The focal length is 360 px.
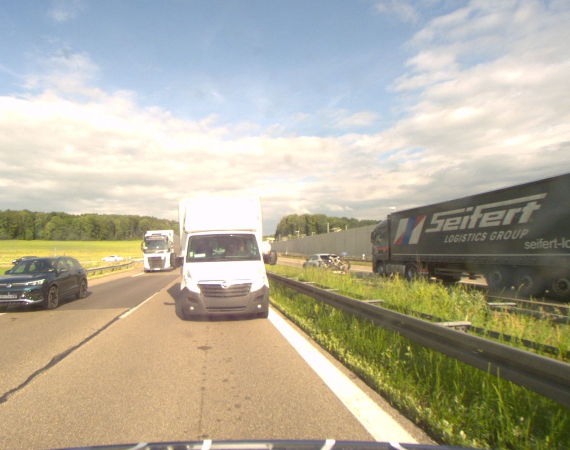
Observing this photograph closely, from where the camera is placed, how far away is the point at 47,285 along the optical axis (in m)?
9.36

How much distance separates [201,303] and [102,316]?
395 cm

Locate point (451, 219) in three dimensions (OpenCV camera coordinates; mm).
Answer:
(7035, -131, 18345)

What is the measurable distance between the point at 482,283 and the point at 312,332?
1475cm

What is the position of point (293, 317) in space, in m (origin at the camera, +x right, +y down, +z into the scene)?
(0.09, 2.12, 8.37)

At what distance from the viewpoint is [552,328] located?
572 cm

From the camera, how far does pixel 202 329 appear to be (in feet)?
24.9

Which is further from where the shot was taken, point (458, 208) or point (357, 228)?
point (357, 228)

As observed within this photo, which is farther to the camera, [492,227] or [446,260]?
[446,260]

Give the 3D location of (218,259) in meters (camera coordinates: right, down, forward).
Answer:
(-1.88, 0.91, 9.50)

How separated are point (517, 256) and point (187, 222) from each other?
38.8ft

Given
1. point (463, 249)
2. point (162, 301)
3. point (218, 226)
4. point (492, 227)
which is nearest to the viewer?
point (218, 226)

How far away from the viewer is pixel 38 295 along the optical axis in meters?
8.95

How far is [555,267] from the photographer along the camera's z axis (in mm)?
13515

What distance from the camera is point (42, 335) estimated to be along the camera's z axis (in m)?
6.77

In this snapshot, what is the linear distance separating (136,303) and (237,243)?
14.7 ft

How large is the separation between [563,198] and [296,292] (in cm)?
886

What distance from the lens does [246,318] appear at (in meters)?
8.94

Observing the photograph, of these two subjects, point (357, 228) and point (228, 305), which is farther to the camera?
point (357, 228)

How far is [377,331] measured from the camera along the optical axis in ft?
17.6

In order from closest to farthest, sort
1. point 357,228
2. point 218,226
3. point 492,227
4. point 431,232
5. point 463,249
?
point 218,226
point 492,227
point 463,249
point 431,232
point 357,228

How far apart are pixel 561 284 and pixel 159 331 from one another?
1235 cm

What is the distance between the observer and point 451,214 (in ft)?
60.2
